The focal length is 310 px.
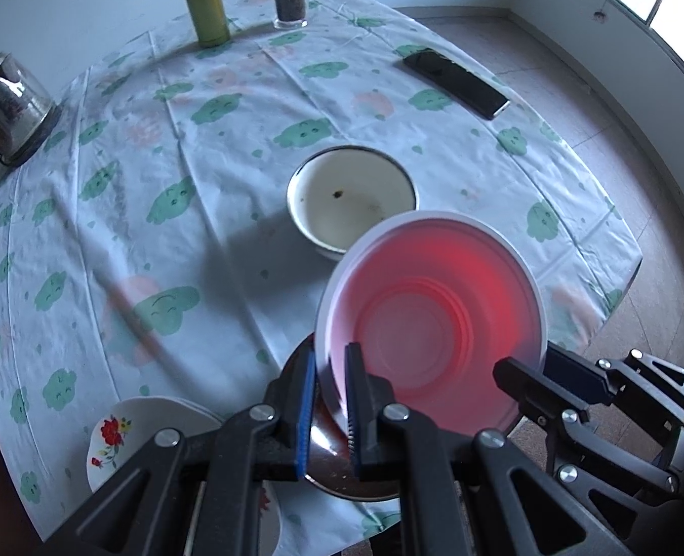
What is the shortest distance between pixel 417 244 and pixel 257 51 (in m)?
0.446

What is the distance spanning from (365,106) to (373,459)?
37.4 centimetres

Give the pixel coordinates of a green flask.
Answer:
[203,0]

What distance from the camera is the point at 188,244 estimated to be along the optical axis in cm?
27.5

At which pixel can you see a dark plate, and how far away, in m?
(335,466), 0.179 m

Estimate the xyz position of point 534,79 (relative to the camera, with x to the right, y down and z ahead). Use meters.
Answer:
(1.484, -1.499, 1.655)

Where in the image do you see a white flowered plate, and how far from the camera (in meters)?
(137, 435), 0.193 meters

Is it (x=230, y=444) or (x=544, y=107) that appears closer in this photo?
(x=230, y=444)

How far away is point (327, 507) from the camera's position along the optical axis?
0.205m

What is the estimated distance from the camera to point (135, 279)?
261mm

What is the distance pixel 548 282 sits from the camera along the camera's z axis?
276 millimetres

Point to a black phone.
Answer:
(456, 81)

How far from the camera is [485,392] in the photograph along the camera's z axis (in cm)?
14.7

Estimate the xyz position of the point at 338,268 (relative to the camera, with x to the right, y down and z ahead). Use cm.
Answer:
(-0.1, -0.4, 12.5)

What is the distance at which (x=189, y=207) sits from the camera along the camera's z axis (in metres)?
0.288

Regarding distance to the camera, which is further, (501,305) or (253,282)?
(253,282)

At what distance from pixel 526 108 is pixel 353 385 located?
48.8 cm

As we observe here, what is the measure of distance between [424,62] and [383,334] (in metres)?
0.417

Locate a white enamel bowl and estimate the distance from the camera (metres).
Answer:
[353,195], 0.296 metres

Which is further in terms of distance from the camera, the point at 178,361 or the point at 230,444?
the point at 178,361

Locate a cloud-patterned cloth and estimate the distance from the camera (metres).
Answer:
[239,142], 0.317 metres

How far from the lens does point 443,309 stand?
17.3 cm

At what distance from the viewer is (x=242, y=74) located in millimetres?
360
